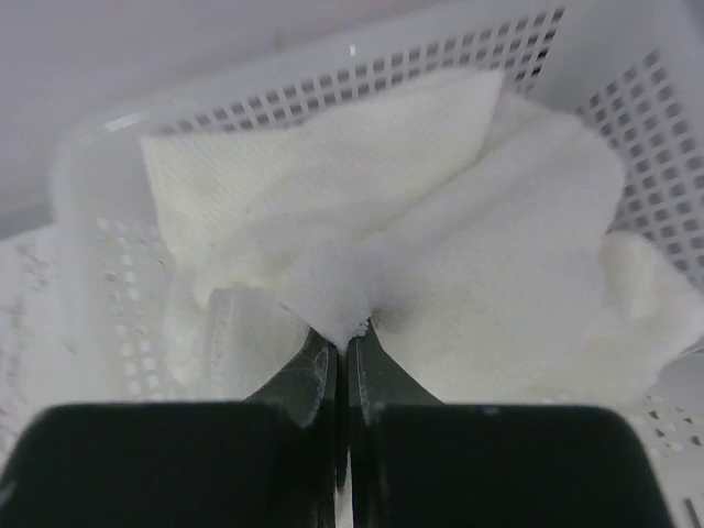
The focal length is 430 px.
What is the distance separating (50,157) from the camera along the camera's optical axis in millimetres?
284

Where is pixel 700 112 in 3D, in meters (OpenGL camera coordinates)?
(0.179, 0.078, -0.218)

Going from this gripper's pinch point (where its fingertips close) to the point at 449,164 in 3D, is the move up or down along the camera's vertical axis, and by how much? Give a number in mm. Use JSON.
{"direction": "up", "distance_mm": 76}

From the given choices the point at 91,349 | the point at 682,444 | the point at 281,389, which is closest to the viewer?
the point at 281,389

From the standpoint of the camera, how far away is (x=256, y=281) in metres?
0.246

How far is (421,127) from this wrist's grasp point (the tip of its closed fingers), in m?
0.139

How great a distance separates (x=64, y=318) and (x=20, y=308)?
0.121 ft

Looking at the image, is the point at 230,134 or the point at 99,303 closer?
the point at 99,303

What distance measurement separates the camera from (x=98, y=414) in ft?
0.111

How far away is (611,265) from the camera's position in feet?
0.771

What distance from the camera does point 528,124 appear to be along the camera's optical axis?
23.8 centimetres

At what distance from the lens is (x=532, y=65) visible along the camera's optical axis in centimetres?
27.9

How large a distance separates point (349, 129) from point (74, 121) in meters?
0.167

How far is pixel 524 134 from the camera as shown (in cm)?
23.0

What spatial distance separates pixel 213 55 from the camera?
0.239 m

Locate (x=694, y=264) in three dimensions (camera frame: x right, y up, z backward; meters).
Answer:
(0.195, 0.000, -0.240)

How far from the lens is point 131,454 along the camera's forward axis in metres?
0.032

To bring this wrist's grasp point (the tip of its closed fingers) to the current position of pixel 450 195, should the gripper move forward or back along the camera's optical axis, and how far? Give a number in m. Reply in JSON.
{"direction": "forward", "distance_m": 0.070}

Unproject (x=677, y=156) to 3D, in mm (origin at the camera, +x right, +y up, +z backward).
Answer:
(181, 60, -235)

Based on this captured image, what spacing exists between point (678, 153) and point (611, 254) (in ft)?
0.217

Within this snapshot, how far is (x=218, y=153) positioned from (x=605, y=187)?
0.700ft

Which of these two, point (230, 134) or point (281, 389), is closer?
point (281, 389)

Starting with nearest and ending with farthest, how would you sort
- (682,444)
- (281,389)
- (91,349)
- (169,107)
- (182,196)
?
(281,389)
(91,349)
(169,107)
(182,196)
(682,444)

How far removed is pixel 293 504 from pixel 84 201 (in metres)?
0.237

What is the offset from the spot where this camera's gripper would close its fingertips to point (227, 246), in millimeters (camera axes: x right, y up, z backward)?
(-72, 32, -109)

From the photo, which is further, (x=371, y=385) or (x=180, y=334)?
(x=180, y=334)

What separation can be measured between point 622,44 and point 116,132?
290 millimetres
